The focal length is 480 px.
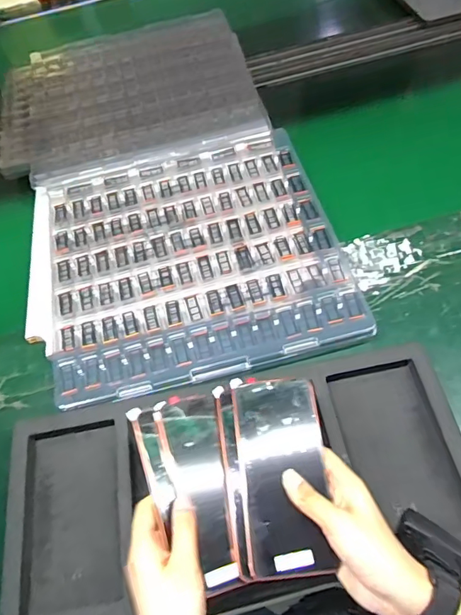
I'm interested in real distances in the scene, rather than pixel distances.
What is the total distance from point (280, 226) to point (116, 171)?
0.293 m

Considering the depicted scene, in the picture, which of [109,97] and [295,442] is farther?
[109,97]

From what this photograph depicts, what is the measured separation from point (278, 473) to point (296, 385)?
86 mm

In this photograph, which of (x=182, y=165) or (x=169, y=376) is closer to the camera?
(x=169, y=376)

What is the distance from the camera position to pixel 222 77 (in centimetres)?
86.1

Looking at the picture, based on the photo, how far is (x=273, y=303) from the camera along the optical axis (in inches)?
24.13

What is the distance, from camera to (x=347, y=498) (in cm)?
40.4

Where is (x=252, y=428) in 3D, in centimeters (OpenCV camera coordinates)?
(2.1, 11.5, 45.4)

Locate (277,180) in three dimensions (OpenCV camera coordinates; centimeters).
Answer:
(7.2, -19.4, 72.8)

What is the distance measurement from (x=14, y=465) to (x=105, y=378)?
0.135m

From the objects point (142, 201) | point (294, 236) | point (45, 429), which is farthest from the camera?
point (142, 201)

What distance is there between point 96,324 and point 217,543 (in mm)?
316

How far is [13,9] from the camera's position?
1200mm

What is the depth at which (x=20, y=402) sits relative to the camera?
1.985 feet

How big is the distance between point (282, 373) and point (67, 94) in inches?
26.45

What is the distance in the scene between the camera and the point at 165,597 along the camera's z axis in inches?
14.81

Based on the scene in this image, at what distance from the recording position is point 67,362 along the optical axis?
593 millimetres

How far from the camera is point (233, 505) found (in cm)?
43.5

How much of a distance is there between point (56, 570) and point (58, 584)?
14 mm

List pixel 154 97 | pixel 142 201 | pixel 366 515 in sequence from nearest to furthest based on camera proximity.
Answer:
pixel 366 515
pixel 142 201
pixel 154 97

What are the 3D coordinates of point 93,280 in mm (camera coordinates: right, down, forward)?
(-189, -37, 657)

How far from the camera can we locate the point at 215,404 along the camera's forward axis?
48.2 centimetres

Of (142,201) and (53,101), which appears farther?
(53,101)
